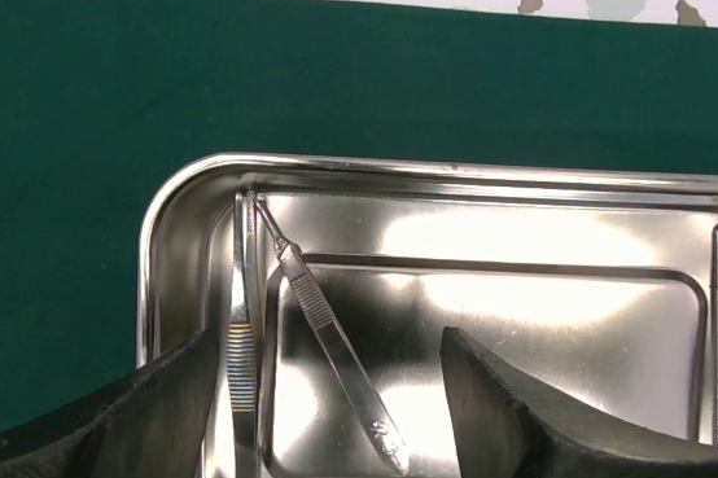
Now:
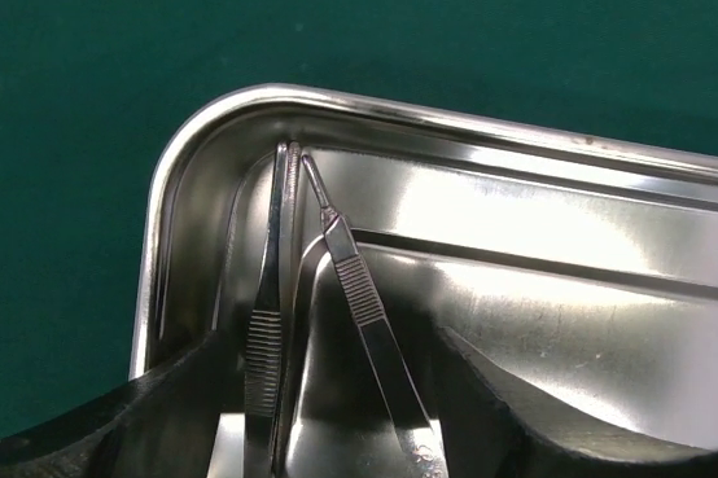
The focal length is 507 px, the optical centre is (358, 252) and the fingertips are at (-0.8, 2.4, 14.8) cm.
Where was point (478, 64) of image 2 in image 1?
[349, 109]
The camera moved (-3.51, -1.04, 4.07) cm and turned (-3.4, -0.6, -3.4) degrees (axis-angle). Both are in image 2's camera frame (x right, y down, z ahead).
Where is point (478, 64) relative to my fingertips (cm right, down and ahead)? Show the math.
Same point in image 1: (349, 109)
Lens distortion: small
With the camera's turn undone = (349, 109) rotated by (3.4, 0.6, 3.4) degrees = (364, 76)
Parallax in x = 364 - 478 = -114 px
Pixels from centre = 364 - 358 = 6 px
Depth = (focal length · move right - pixels from centre · move ahead) / parallax = (507 · (-3.51) - 6 · 4.07) / (-114) = (-1779.57 - 24.42) / (-114) = -1803.99 / (-114) = 15.8 cm
Right of the camera = (x - centre x) · depth / focal length = (478 - 358) · 15.8 / 507 = 3.7 cm
Down from the camera = (y - centre y) · depth / focal length = (64 - 252) · 15.8 / 507 = -5.9 cm
Offset = (right, down, depth) - fingertips = (3.7, -5.9, 15.8) - (-0.8, 2.4, 14.8) = (4.5, -8.3, 1.0) cm
Between the fingers? no
